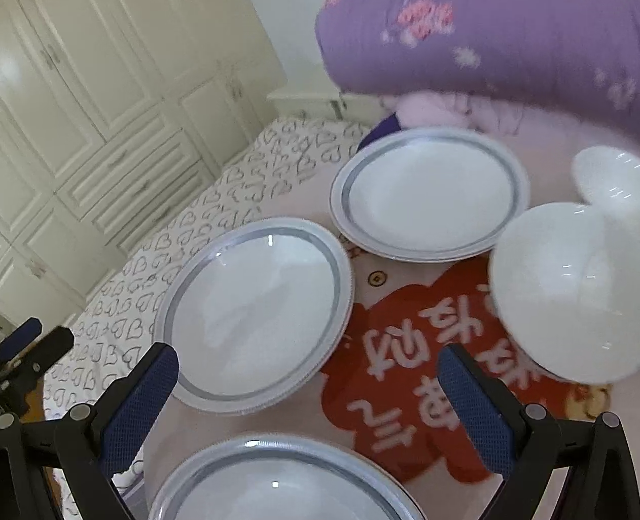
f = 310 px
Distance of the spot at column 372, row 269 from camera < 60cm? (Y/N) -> Y
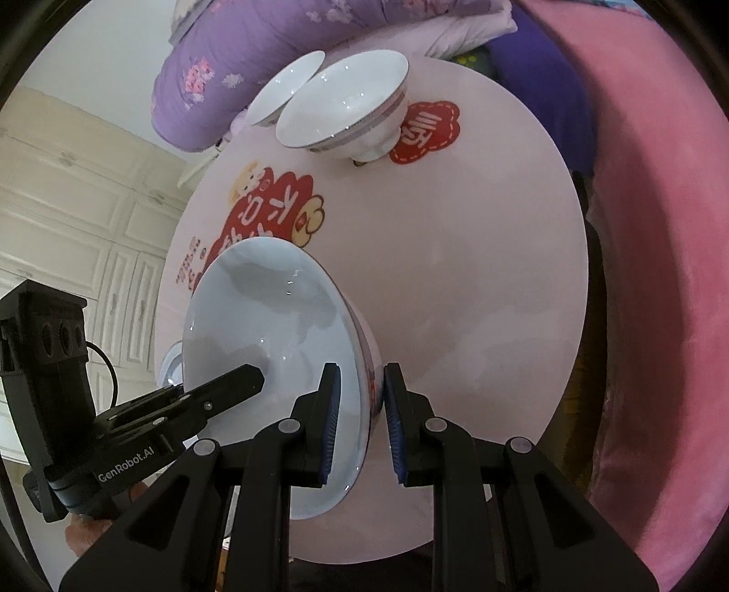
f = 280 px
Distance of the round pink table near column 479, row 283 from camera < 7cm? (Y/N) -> N
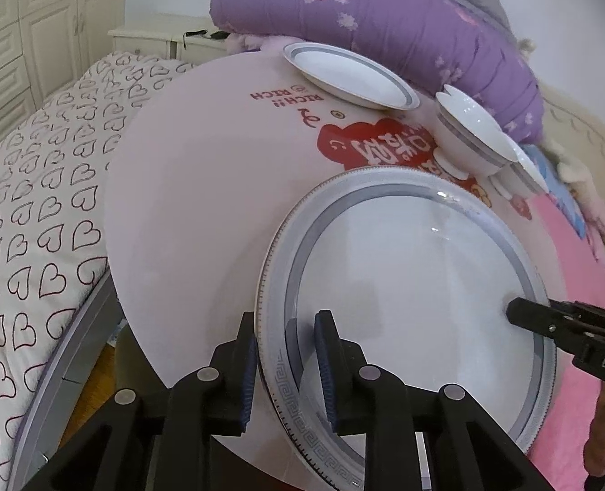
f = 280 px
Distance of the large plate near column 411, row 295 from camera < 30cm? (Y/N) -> Y
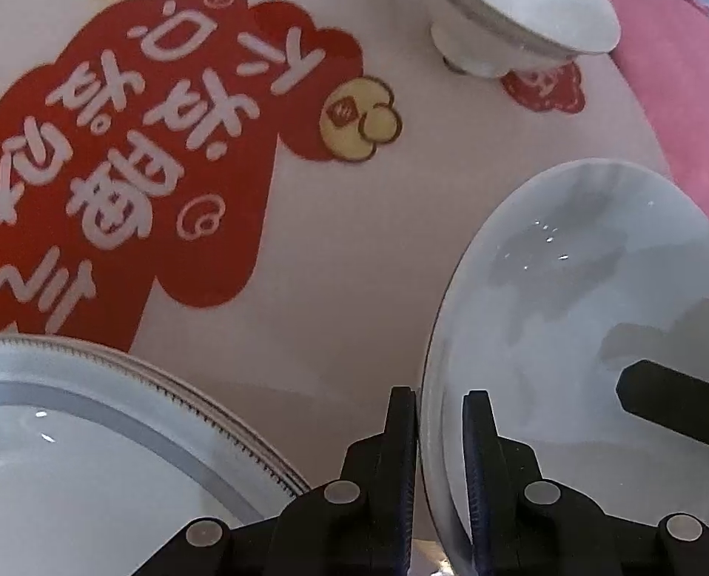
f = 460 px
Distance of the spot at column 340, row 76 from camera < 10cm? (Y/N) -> N
